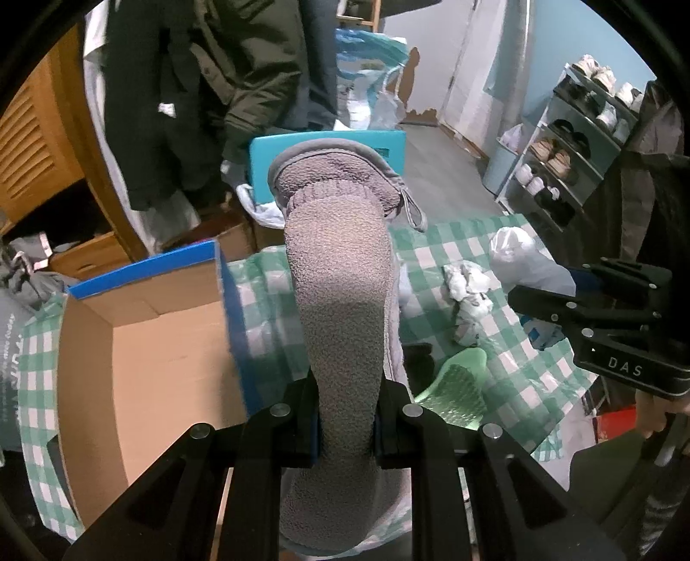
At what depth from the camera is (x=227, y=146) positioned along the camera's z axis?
1.361 feet

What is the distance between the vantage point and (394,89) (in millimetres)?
420

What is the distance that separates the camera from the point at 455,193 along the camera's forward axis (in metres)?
1.14

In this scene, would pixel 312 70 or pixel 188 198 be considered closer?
pixel 312 70

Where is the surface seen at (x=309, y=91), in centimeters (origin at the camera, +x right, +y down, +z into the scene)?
(-6.7, -39.9, 41.6)

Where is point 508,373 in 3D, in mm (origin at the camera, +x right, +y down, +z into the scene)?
(247, 123, 326)

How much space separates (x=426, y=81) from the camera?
1.25m

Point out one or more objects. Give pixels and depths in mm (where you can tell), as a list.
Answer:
- open cardboard box [142,345]: 276 mm
- shoe rack [573,142]
- grey fleece slipper [340,276]: 96 mm
- green checked tablecloth [436,254]: 412 mm
- green slipper sole [457,383]: 290 mm

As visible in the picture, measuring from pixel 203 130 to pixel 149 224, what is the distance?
1.040 ft

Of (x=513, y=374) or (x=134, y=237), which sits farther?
(x=134, y=237)

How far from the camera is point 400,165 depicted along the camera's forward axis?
55.4 cm

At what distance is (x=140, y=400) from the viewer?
239 mm

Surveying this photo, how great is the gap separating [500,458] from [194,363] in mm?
321

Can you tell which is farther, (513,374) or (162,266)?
(513,374)

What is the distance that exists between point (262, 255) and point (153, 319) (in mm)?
182

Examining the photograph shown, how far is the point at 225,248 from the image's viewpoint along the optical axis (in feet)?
2.18

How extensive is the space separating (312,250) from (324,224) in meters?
0.01

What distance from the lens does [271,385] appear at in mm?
273
